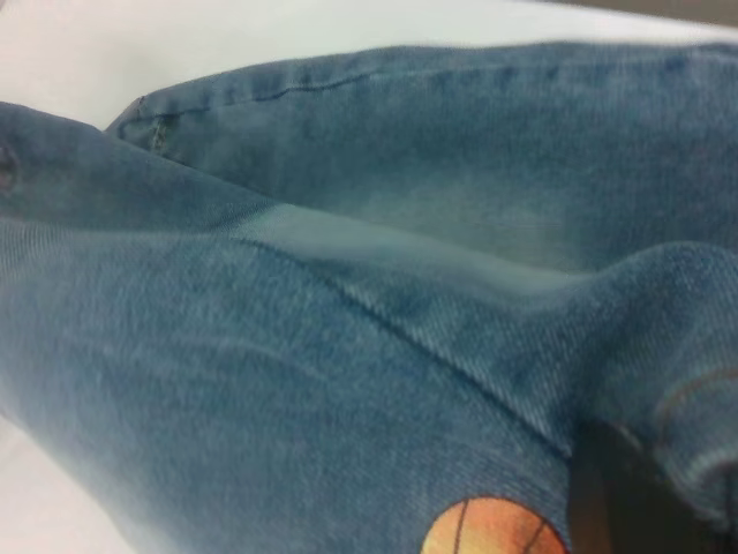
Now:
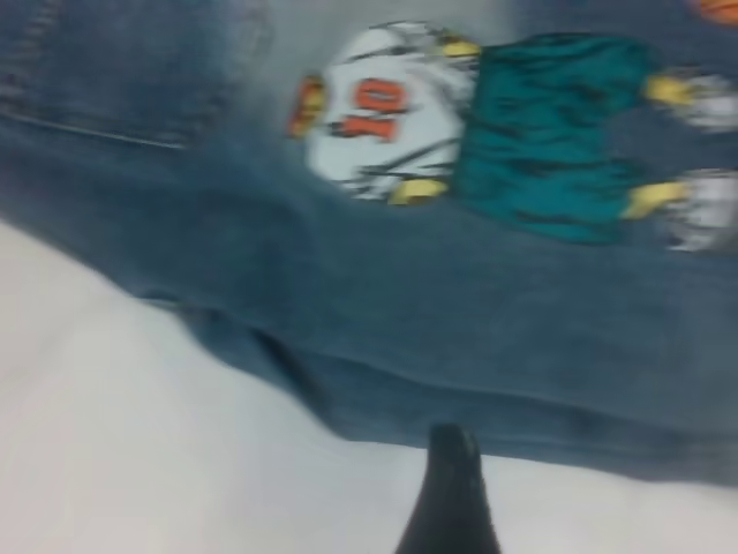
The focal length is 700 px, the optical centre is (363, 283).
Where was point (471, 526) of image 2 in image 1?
on the gripper
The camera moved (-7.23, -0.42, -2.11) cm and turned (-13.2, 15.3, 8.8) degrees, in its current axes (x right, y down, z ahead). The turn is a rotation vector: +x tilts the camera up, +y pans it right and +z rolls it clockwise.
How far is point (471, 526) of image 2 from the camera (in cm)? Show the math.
Same point in image 1: it moves with the camera, so can't triangulate
Depth by eye ≈ 9.1 cm
